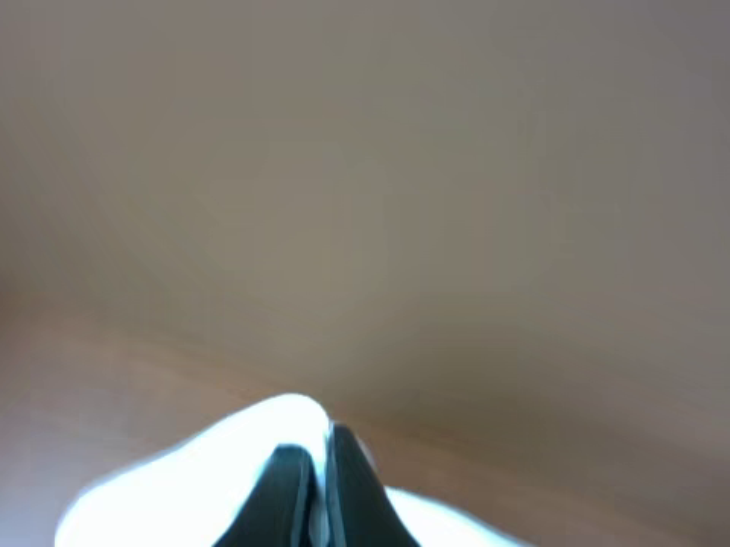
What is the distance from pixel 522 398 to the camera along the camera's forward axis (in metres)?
0.483

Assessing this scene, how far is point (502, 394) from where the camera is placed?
19.07 inches

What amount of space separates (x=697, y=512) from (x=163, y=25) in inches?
26.94

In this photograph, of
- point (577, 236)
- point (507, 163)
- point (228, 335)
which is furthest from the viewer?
point (228, 335)

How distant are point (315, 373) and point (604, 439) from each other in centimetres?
29.4

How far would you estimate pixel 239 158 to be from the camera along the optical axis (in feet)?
1.185

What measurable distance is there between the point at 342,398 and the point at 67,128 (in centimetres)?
37.6

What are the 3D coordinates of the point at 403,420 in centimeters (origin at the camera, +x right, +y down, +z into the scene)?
(4.2, 16.3, 55.3)

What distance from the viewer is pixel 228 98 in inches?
13.02

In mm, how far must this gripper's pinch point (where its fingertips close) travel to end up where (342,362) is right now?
412

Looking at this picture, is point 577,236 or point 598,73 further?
point 577,236

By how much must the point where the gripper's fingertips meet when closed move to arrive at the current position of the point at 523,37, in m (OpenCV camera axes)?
(0.095, -0.162, 0.180)

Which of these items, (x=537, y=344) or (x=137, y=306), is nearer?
(x=537, y=344)

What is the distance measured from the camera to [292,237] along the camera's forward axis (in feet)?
1.319

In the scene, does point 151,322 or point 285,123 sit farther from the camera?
point 151,322

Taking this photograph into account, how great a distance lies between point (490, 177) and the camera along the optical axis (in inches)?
13.15

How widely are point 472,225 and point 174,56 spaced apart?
9.25 inches

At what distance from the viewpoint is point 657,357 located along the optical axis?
41.1cm

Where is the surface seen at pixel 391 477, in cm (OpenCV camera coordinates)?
(2.9, 23.1, 56.1)

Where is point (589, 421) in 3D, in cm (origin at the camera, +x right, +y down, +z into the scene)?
(21.2, 14.1, 48.6)

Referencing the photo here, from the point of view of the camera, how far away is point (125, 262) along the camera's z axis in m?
0.468

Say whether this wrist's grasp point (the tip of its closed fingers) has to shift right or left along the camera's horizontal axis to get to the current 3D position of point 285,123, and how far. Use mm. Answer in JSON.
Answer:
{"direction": "left", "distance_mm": 46}

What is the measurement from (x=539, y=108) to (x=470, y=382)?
0.890 ft

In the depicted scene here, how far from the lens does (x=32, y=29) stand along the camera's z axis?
323mm

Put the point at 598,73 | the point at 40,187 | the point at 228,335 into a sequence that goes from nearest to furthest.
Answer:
the point at 598,73
the point at 40,187
the point at 228,335

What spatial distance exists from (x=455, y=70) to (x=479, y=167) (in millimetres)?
66

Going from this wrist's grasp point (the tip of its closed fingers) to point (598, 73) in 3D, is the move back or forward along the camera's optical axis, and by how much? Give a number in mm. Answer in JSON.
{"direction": "forward", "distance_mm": 186}
